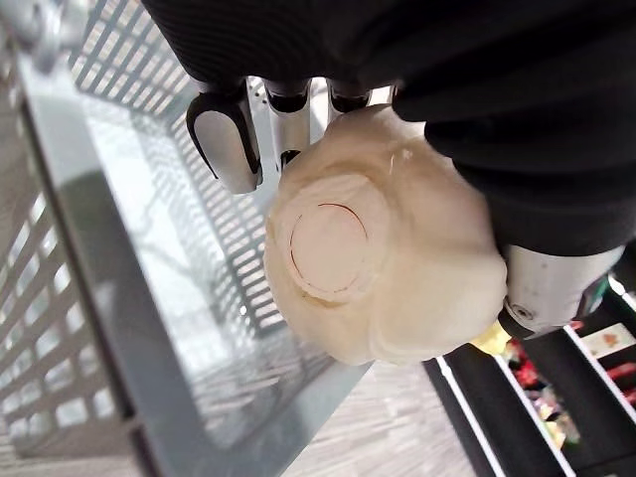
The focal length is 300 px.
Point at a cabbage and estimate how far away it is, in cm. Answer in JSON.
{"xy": [369, 258], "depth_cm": 8.5}
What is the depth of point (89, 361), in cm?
13.5
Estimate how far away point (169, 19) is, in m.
0.065
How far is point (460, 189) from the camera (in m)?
0.079
